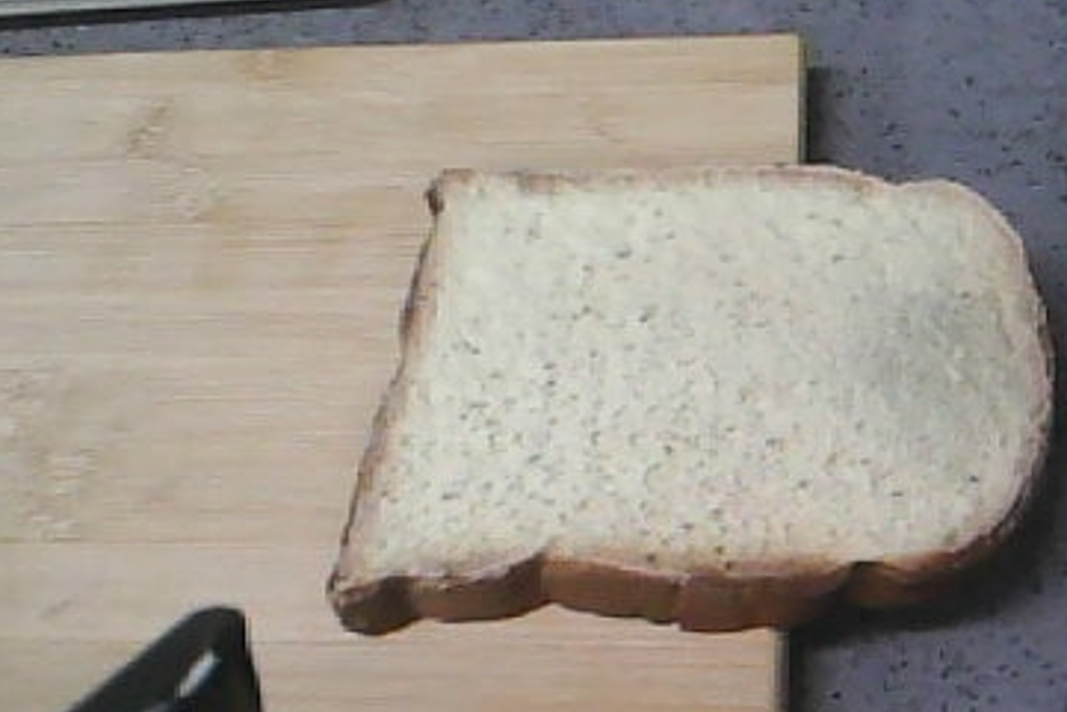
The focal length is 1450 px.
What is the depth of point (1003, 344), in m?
0.298
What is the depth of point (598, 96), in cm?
38.0
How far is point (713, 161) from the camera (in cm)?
36.3
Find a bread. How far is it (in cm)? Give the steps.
Pixel: (699, 394)
Edges: (387, 400), (1052, 394)
Apparent span = sqrt((1052 - 387)^2 + (400 - 394)^2) = 665 px
Real span ≈ 13.7 cm
Depth = focal length * real span / apparent span = 1450 * 13.7 / 665 = 29.9 cm
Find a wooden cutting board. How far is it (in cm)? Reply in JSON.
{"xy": [75, 302], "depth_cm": 35.6}
